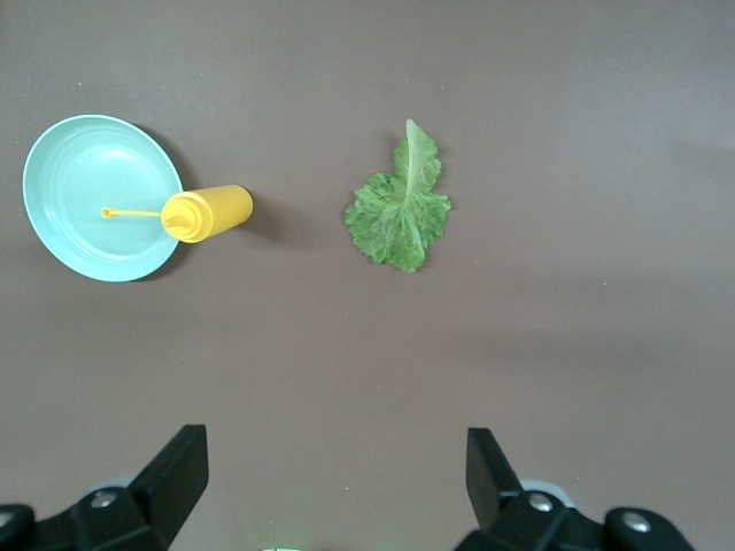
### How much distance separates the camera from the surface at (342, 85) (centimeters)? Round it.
It's 51 cm away.

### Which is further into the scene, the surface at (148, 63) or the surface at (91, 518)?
The surface at (148, 63) is the farther one.

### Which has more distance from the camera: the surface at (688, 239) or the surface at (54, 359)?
That would be the surface at (54, 359).

